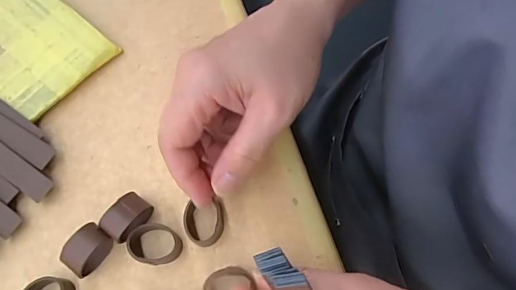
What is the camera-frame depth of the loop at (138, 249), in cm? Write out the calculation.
Edges: (126, 244), (182, 244)
Actual size across the view ≈ 3.7 cm
Size in pixels = 182 − 126 = 56 px
Focal length ≈ 410 px
Distance from the camera = focal length × actual size / size in pixels = 410 × 3.7 / 56 = 27.1 cm
